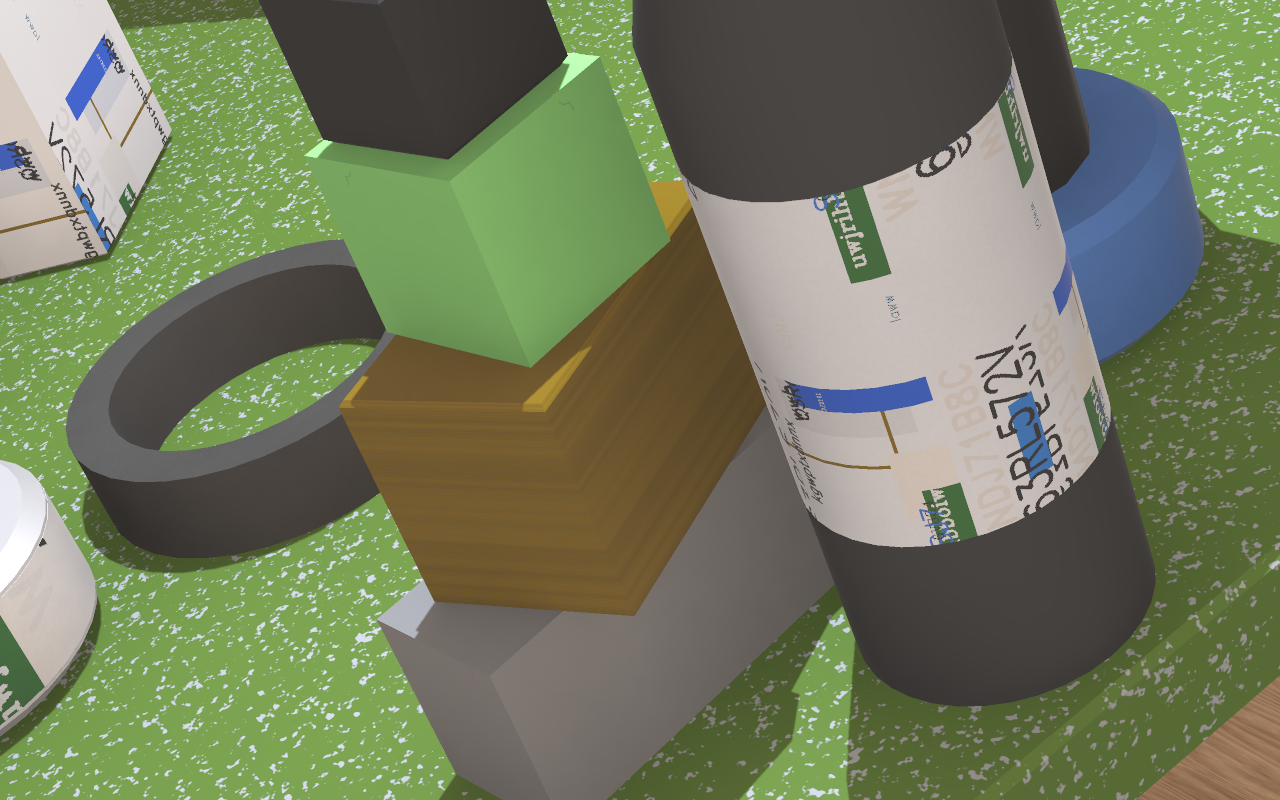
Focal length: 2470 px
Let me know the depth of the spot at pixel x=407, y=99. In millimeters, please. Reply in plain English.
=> The distance between the camera and the spot at pixel x=407, y=99 comes out to 412 mm.
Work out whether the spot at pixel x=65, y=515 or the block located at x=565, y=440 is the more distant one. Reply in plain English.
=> Of the spot at pixel x=65, y=515 and the block located at x=565, y=440, the more distant from the viewpoint is the spot at pixel x=65, y=515.
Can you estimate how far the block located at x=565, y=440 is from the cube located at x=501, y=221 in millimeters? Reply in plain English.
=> The block located at x=565, y=440 lies at a distance from the cube located at x=501, y=221 of about 39 mm.
